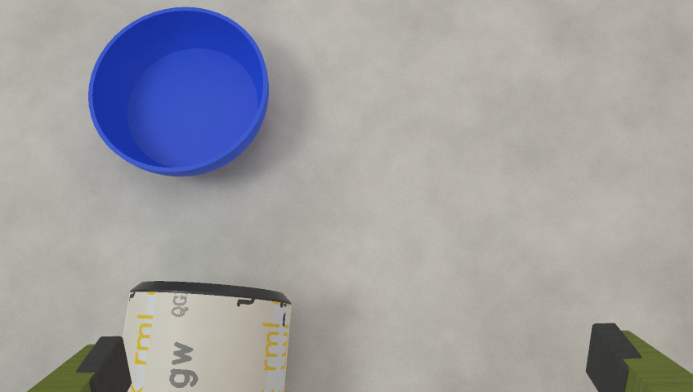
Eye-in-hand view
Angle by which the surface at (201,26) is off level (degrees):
77 degrees
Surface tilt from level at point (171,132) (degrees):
0 degrees
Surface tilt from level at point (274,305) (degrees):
61 degrees
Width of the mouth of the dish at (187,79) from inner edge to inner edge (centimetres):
9.1 cm
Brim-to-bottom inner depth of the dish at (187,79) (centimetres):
2.7 cm
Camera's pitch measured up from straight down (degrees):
15 degrees
